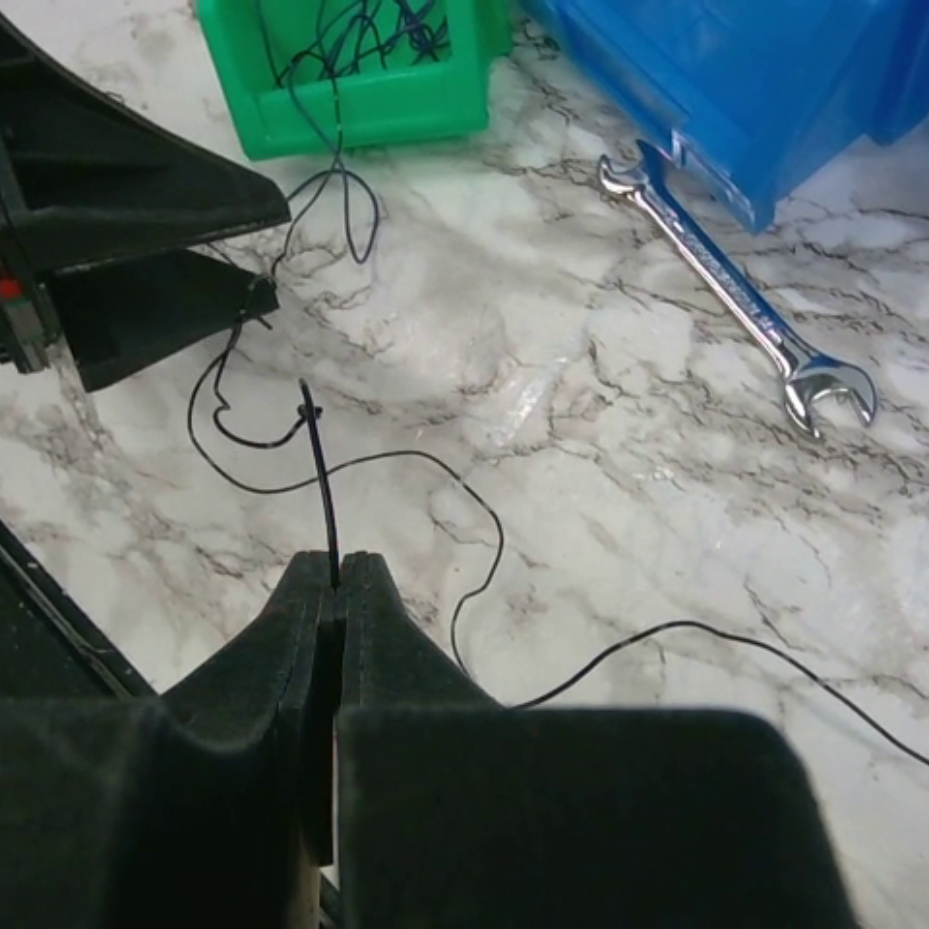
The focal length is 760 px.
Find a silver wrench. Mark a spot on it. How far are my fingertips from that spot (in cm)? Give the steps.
Where the fingertips would meet: pixel (343, 569), depth ≈ 14.9 cm
Silver wrench: pixel (738, 291), depth ≈ 29.1 cm
Ahead = object depth − fingertip depth = 29.1 − 14.9 = 14.2 cm
Right of the fingertips ≈ 14.6 cm
Down from the fingertips ≈ -8.8 cm
Distance = √(ahead² + right² + down²) = √(14.2² + 14.6² + (-8.8)²) = 22.2 cm
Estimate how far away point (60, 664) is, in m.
0.39
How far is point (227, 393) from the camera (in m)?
0.38
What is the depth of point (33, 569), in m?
0.41
